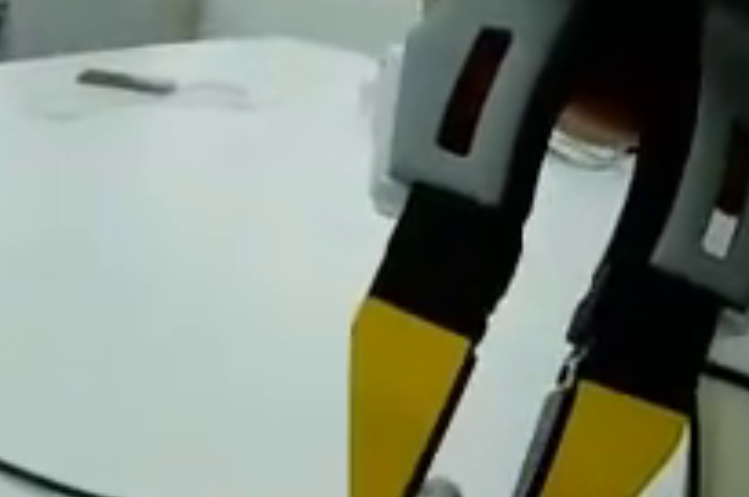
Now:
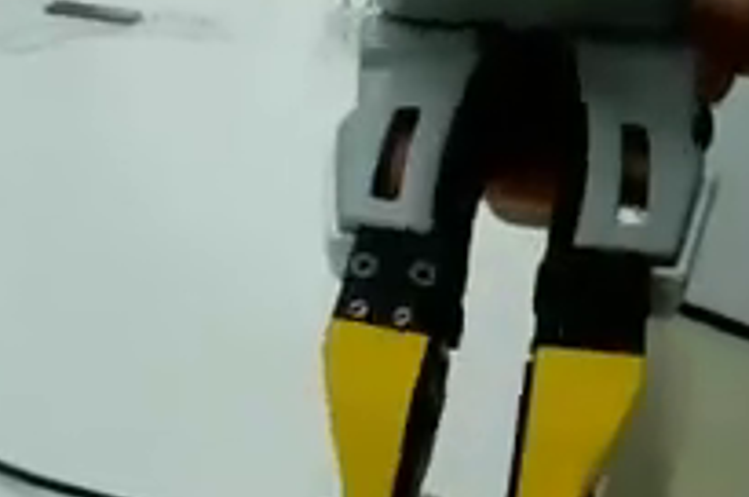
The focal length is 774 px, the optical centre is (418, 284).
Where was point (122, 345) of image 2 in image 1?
[170, 421]
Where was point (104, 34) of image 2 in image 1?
[138, 104]
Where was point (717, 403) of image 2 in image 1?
out of view
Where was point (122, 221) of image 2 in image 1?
[166, 292]
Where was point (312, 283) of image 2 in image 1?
hidden
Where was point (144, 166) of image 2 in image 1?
[186, 236]
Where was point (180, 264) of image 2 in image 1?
[228, 338]
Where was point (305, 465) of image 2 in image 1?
out of view
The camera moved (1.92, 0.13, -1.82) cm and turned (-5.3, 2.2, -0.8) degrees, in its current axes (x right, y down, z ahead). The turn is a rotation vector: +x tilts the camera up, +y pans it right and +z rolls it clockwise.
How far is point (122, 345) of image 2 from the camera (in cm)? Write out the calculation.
In image 1: (170, 421)
Lens distortion: too large to triangulate
Depth by eye: about 45.7 cm
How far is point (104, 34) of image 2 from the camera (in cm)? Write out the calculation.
In image 1: (138, 104)
Lens distortion: too large to triangulate
Depth by eye: about 108.0 cm
